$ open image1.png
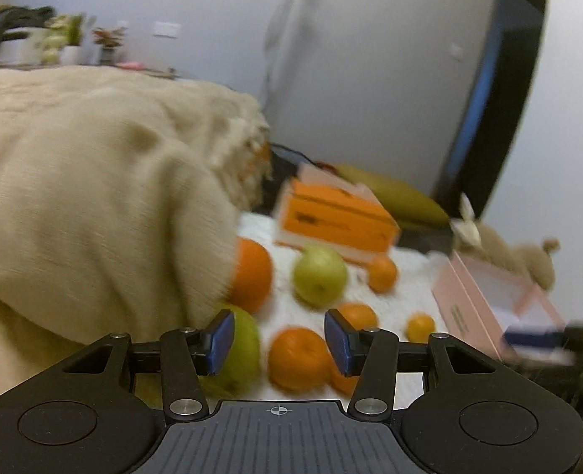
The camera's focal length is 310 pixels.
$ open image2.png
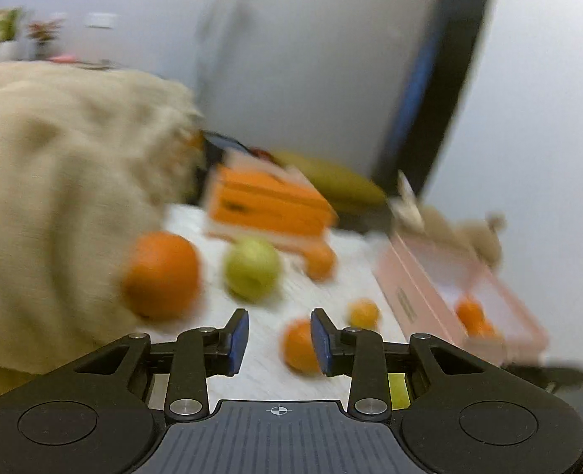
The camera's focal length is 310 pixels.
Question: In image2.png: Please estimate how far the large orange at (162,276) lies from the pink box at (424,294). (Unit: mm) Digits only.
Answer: 260

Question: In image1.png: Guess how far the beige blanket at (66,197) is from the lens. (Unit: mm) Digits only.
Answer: 109

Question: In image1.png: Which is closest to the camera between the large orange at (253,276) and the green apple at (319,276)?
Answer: large orange

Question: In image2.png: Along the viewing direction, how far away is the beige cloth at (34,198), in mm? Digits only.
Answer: 94

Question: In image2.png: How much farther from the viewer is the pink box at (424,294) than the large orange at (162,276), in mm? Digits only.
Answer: 98

